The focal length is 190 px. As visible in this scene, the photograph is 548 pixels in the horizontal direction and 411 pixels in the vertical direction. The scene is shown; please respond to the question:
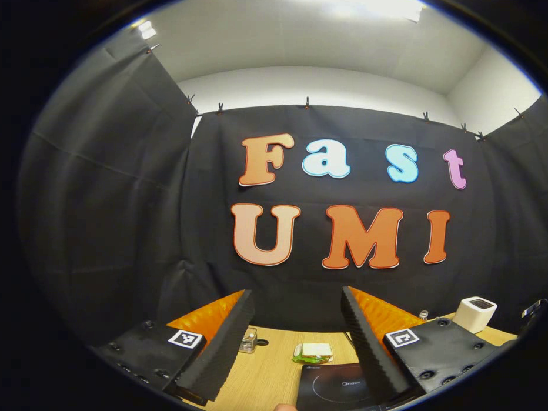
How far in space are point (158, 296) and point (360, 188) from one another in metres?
1.044

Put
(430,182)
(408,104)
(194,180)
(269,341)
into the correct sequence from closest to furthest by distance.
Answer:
1. (269,341)
2. (430,182)
3. (194,180)
4. (408,104)

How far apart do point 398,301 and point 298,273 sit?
1.670 ft

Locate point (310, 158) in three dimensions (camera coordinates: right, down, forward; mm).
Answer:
(169, -256, 858)

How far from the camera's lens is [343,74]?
185.0cm

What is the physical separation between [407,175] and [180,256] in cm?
120.1

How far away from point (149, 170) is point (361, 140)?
1.012 meters

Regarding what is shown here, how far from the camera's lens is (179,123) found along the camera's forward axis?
88.3cm

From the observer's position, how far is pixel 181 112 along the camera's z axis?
88.1 centimetres

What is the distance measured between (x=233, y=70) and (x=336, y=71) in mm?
1631

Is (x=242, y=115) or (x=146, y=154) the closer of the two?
(x=146, y=154)

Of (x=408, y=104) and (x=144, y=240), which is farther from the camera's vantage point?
(x=408, y=104)

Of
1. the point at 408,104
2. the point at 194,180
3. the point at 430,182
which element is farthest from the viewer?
the point at 408,104

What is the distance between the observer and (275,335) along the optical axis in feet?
2.099

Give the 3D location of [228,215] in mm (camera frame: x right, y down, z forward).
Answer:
(-220, 54, 884)

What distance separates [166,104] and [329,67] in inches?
96.61

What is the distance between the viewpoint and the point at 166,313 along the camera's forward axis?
1.972 ft

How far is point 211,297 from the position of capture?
2.631ft

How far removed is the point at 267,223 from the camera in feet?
2.683

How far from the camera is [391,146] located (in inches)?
30.64

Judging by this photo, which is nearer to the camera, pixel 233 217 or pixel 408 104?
pixel 233 217

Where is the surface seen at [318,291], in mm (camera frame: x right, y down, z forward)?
(180, 413, 703)

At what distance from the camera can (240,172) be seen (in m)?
0.921
